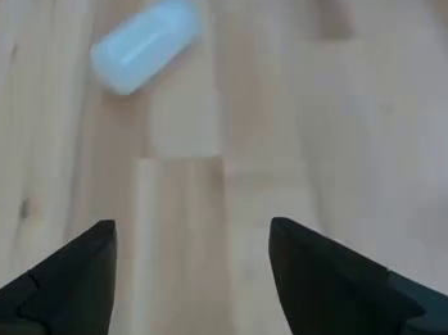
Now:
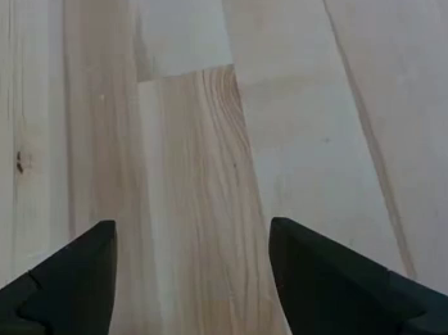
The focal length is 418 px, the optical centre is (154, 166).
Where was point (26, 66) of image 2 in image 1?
[45, 128]
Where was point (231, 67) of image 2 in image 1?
[220, 160]
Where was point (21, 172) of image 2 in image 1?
[24, 219]
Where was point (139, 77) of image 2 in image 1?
[141, 154]
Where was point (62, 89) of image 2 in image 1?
[74, 152]
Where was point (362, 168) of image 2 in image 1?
hidden
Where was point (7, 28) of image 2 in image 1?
[34, 94]
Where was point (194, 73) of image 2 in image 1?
[188, 159]
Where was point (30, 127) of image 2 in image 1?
[40, 180]
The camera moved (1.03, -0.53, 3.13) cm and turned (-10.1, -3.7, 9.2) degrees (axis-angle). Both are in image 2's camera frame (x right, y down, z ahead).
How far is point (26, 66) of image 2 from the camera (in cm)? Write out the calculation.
Same point in image 1: (45, 128)
Lens distortion: small
Corrected for the turn = (45, 128) rotated by (10.1, 3.7, -9.2) degrees = (60, 69)
Parallax in x = 60 − 26 = 34 px
Pixels from centre = 60 − 154 = -94 px
Depth = (focal length × move right − pixels from centre × move ahead) / parallax = (418 × 1.03 − (-94) × 3.13) / 34 = (430.54 − (-294.22)) / 34 = 724.76 / 34 = 21.3 cm
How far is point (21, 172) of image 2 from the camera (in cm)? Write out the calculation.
Same point in image 1: (24, 219)
Lens distortion: small
Corrected for the turn = (24, 219) rotated by (10.1, 3.7, -9.2) degrees = (58, 162)
Parallax in x = 58 − 21 = 37 px
Pixels from centre = 58 − 154 = -96 px
Depth = (focal length × move right − pixels from centre × move ahead) / parallax = (418 × 1.03 − (-96) × 3.13) / 37 = (430.54 − (-300.48)) / 37 = 731.02 / 37 = 19.8 cm
